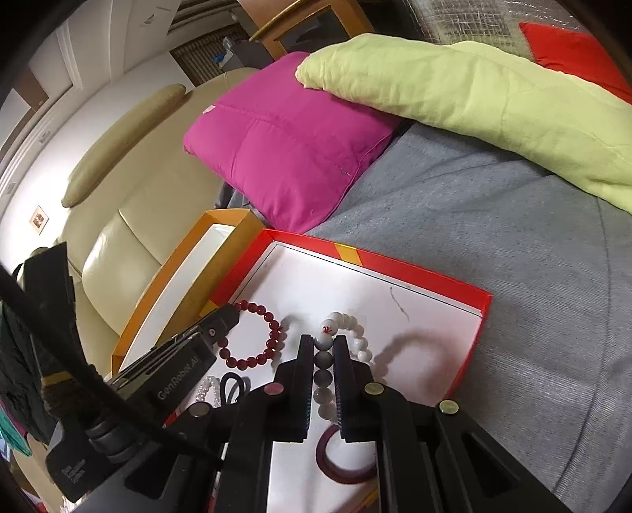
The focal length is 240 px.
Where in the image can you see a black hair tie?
(233, 389)

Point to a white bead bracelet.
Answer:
(348, 336)

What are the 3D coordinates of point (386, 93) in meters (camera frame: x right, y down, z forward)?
(0.078, -0.218, 0.218)

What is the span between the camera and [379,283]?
197 millimetres

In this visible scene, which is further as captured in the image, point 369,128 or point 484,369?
point 369,128

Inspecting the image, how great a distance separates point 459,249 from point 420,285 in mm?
59

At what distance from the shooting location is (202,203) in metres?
0.455

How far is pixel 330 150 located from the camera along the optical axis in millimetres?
295

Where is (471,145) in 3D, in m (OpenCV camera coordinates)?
(0.197, -0.173, 0.237)

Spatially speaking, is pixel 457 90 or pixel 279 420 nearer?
pixel 279 420

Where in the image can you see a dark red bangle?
(336, 462)

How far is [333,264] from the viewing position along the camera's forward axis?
237 mm

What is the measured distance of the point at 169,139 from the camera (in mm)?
477

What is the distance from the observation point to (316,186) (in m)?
0.296

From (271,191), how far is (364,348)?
239 mm

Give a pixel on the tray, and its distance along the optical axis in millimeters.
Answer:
(474, 316), 140 millimeters

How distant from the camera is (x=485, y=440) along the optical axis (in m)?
0.043

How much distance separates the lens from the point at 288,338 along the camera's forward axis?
21.3 cm

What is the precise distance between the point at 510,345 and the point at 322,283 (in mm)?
171

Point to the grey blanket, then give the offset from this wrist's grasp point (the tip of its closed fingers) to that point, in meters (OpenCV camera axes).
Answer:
[494, 257], offset (0.142, -0.054, 0.033)

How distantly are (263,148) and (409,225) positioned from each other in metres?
0.227

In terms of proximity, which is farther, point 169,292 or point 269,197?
point 169,292
